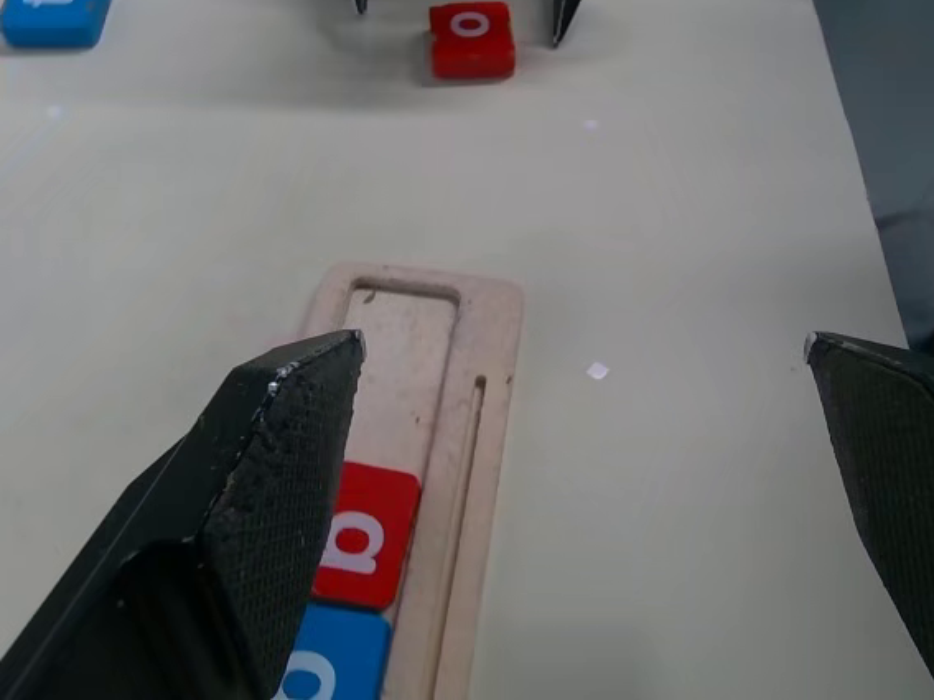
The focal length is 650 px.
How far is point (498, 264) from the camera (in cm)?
19.7
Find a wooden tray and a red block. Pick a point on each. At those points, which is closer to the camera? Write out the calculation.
Wooden tray: pixel (440, 333), depth ≈ 18.4 cm
Red block: pixel (359, 569), depth ≈ 14.7 cm
Depths: 14.7 < 18.4
Closer: red block
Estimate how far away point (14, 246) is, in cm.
18.5
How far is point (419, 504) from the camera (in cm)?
15.9
